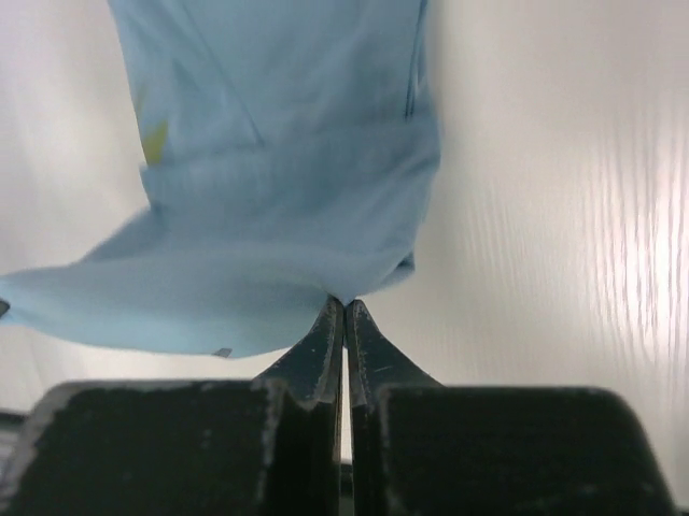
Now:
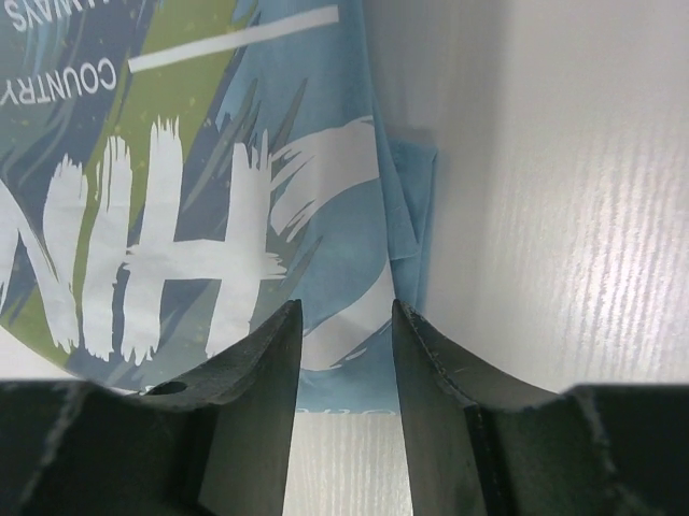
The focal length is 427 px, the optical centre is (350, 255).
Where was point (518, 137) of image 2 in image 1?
out of view
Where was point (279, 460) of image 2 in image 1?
on the gripper
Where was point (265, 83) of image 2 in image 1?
out of view
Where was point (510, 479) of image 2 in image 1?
on the gripper
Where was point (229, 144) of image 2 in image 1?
out of view
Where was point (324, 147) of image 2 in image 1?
out of view
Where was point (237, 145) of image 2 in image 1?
out of view
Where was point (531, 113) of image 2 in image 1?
out of view
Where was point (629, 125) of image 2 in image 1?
out of view
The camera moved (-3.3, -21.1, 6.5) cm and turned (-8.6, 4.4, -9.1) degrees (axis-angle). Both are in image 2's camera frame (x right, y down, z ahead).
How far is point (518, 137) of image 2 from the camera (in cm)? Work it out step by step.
Match in image 1: out of view, so can't triangulate
Depth ≈ 15.2 cm
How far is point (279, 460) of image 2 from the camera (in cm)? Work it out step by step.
Match in image 1: it moves with the camera, so can't triangulate
Depth ≈ 10.2 cm
